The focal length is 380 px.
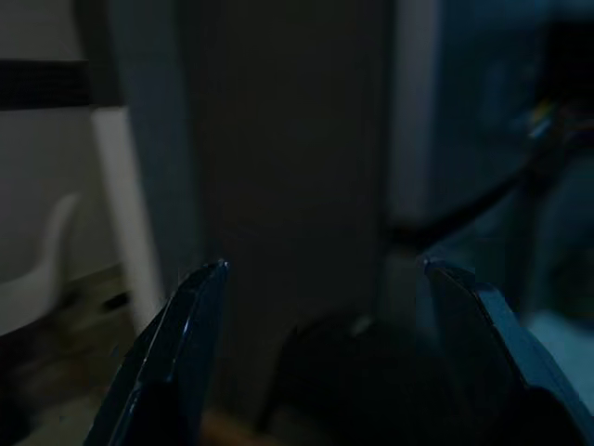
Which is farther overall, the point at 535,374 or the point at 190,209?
the point at 190,209

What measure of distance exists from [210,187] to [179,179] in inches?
3.61

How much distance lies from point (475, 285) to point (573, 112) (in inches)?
40.29

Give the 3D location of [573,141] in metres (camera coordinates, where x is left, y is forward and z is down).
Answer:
(-0.649, 0.885, -0.180)

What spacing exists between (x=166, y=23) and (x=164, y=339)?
0.961 metres

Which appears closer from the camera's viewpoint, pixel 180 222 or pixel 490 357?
pixel 490 357

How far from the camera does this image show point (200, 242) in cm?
91.6

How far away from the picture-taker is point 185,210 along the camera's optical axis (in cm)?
88.6

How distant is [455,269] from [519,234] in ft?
2.864

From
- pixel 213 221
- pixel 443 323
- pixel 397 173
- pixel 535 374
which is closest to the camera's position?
pixel 535 374

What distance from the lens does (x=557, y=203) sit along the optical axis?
890mm

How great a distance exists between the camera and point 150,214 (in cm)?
83.0

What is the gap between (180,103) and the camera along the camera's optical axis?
2.844 feet

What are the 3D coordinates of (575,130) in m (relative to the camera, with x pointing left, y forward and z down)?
(-0.652, 0.881, -0.205)

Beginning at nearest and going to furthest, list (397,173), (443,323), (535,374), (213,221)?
(535,374), (443,323), (397,173), (213,221)

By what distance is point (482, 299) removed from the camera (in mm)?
83

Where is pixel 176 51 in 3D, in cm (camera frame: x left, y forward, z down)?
(27.5, 86.0, -38.1)

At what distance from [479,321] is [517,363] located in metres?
0.012

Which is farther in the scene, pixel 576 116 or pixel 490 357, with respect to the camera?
pixel 576 116

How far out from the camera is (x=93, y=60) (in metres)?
0.878

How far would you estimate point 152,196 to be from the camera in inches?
32.91

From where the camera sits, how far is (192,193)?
0.894 metres

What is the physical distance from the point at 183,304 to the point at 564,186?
104.6 centimetres
